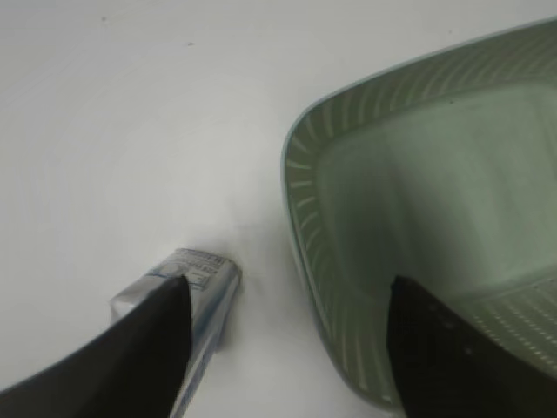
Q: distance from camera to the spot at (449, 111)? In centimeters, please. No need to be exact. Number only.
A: 26
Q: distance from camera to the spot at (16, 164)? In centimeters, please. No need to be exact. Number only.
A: 28
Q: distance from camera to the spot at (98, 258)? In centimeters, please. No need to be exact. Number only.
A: 28
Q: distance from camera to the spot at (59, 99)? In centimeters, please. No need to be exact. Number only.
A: 28
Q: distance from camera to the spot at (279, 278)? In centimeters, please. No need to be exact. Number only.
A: 28
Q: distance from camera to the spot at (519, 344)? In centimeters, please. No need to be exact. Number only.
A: 24
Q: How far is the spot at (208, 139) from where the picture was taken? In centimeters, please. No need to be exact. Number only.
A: 28
